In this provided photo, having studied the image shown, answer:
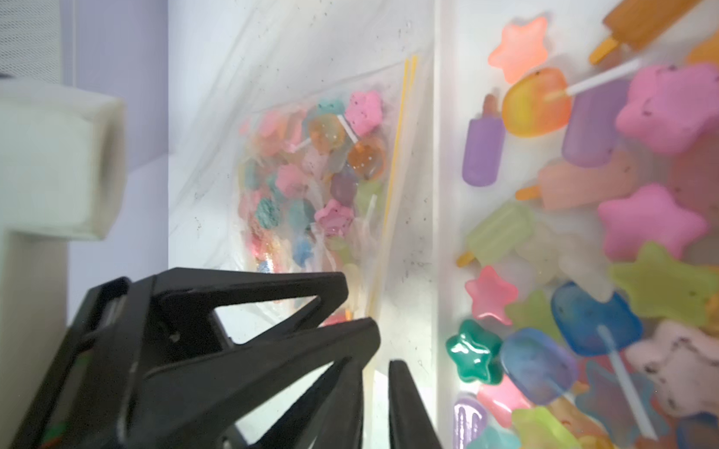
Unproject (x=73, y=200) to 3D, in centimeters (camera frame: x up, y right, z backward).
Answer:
(0.5, -6.0, -6.4)

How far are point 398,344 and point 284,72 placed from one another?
214 millimetres

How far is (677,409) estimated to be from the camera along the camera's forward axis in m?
0.072

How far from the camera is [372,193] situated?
0.174 m

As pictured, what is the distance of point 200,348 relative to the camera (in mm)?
130

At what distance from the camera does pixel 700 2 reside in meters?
0.075

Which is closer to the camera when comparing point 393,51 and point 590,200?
point 590,200

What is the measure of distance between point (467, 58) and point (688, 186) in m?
0.088

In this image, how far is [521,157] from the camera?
0.111 m

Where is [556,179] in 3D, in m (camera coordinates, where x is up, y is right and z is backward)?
(0.015, 0.071, -0.101)

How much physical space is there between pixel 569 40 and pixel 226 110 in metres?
0.331

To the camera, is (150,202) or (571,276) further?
(150,202)

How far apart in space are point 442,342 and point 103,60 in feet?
2.142

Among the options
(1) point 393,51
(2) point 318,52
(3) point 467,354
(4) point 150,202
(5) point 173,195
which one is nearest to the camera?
(3) point 467,354

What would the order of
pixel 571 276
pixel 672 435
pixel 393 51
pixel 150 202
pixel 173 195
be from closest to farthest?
pixel 672 435 < pixel 571 276 < pixel 393 51 < pixel 173 195 < pixel 150 202

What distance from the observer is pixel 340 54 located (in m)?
0.191

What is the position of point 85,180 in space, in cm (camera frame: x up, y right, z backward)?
(0.9, -5.8, -6.3)

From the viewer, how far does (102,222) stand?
0.070 meters

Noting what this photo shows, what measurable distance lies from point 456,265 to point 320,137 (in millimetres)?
121

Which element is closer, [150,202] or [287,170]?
[287,170]

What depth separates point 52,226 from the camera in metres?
0.064

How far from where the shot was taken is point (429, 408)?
154mm
